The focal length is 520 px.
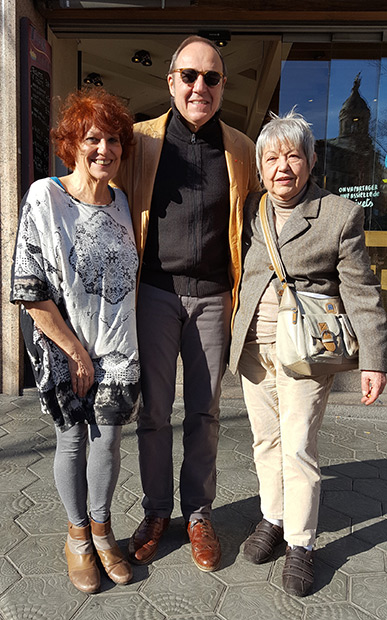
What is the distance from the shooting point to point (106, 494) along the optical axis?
2299 millimetres

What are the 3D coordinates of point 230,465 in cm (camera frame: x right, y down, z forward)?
(25, 106, 356)

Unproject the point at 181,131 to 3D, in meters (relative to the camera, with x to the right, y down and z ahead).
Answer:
(-0.06, -0.84, 2.47)

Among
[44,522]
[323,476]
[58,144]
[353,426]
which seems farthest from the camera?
[353,426]

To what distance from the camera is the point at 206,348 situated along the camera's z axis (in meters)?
2.54

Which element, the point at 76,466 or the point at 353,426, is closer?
the point at 76,466

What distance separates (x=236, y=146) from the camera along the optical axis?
8.35 feet

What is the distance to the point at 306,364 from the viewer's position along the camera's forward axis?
218cm

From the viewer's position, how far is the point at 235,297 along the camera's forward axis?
254cm

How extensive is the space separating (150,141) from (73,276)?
2.64 ft

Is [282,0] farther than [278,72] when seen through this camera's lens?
No

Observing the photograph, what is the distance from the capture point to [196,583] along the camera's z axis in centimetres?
233

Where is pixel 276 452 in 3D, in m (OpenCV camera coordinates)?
(0.41, 0.70, 2.57)

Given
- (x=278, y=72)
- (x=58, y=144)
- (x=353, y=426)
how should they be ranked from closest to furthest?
(x=58, y=144), (x=353, y=426), (x=278, y=72)

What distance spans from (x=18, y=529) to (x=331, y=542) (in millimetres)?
1622

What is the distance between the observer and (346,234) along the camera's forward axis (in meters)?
2.18

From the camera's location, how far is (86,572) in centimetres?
227

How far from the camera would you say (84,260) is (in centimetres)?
211

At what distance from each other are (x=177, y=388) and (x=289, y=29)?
3563 mm

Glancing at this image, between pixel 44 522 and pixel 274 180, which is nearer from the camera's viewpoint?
pixel 274 180

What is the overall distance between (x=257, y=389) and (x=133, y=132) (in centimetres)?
136

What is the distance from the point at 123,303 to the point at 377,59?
4239 mm

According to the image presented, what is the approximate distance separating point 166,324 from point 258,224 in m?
0.64
